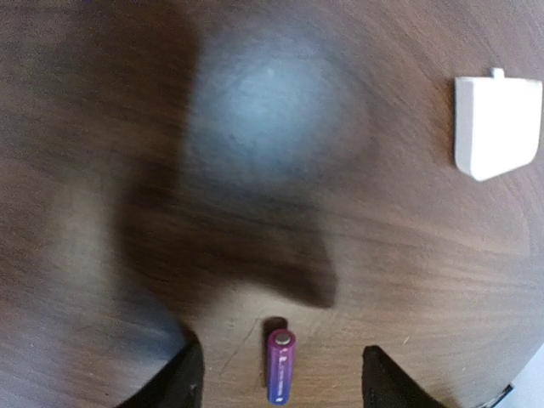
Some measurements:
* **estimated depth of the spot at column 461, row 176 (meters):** 0.099
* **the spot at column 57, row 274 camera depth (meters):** 0.070
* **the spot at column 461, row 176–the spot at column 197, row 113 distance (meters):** 0.100
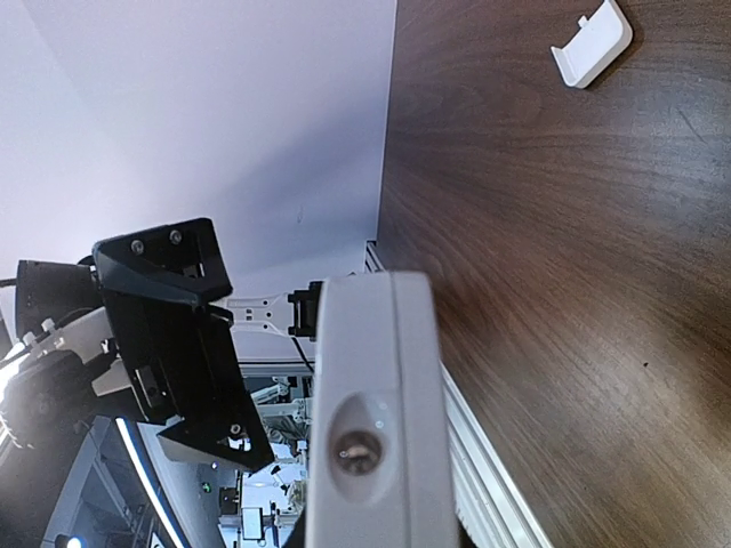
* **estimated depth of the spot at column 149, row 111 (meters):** 0.596
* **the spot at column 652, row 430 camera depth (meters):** 0.143
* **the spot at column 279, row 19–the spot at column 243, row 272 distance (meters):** 0.491
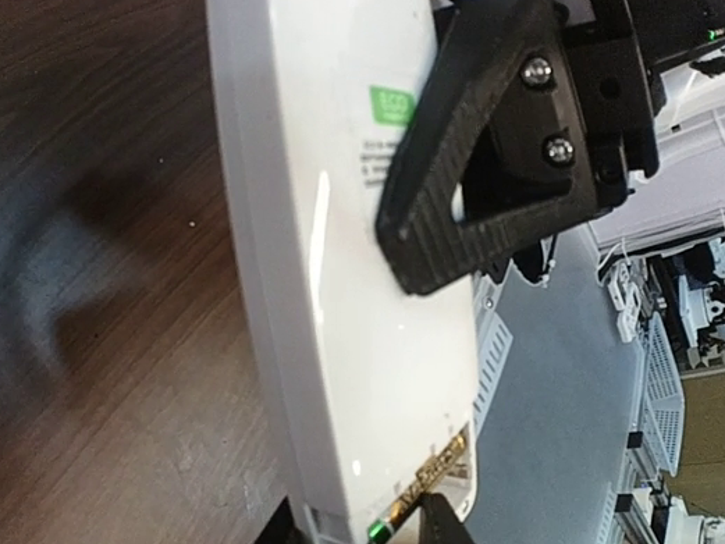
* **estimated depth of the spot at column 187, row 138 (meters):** 0.264
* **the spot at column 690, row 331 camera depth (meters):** 1.076
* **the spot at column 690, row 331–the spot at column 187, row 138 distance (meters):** 1.326
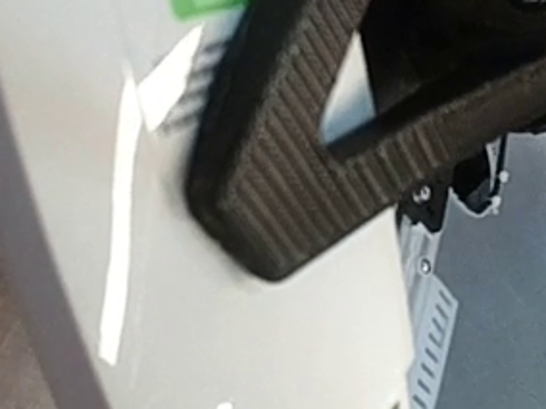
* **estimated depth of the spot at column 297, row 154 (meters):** 0.069
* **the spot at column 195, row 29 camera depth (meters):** 0.065
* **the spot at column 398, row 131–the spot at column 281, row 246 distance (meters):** 0.022
